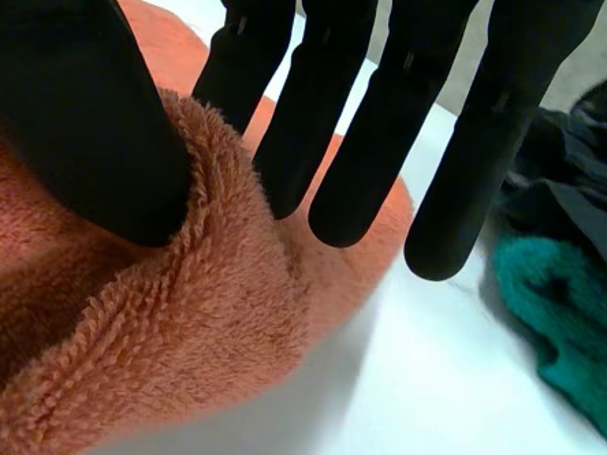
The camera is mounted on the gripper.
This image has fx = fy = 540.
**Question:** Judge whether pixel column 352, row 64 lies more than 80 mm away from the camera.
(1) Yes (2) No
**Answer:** 1

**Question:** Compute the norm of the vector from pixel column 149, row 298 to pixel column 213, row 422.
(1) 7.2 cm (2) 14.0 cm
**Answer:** 1

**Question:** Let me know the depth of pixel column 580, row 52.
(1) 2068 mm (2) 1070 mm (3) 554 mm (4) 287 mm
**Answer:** 3

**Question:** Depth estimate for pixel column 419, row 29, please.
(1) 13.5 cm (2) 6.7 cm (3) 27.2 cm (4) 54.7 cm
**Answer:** 1

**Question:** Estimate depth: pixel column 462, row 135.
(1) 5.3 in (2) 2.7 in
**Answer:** 1

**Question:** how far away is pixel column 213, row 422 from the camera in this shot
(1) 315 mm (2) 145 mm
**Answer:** 2

